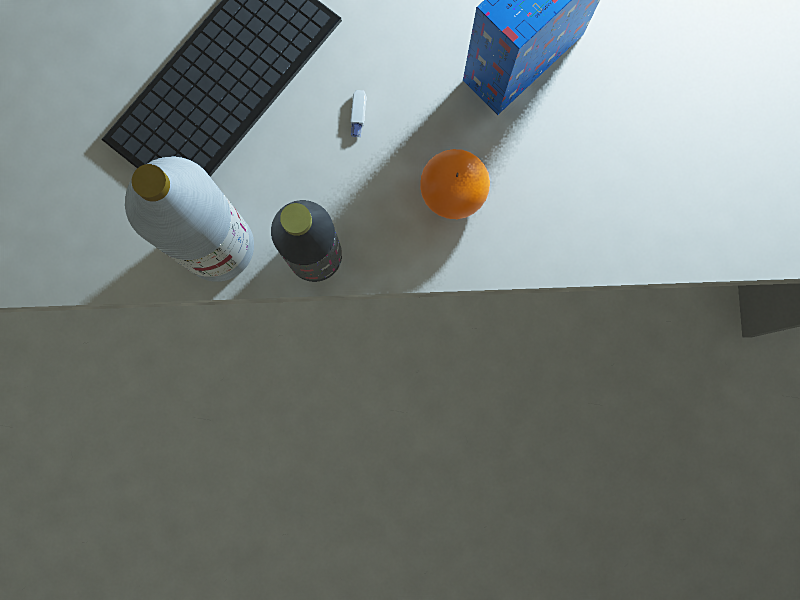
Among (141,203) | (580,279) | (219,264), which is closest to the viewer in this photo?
(141,203)

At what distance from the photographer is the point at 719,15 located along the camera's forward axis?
1.159m

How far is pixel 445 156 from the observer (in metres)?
1.069

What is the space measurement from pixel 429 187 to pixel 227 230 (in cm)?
24.4

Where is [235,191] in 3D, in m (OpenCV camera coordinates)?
(-0.200, -0.132, 1.131)

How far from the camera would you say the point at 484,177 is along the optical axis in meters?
1.070

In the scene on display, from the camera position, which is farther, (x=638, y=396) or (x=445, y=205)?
(x=638, y=396)

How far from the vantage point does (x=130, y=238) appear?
3.686 ft

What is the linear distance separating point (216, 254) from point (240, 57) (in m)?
0.291

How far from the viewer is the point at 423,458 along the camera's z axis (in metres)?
1.876

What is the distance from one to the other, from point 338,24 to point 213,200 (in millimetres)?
376

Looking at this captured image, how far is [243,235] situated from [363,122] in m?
0.211

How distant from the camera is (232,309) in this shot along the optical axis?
1914 millimetres

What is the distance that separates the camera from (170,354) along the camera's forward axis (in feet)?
6.241

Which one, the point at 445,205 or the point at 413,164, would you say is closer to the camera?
the point at 445,205

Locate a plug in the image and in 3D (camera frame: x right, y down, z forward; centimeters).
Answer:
(358,112), at (-5.0, -22.7, 112.8)

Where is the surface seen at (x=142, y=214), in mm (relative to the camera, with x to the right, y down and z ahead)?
(-237, -79, 857)

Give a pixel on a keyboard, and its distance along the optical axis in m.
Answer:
(221, 81), 1.130 m

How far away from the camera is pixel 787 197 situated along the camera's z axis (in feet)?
3.708
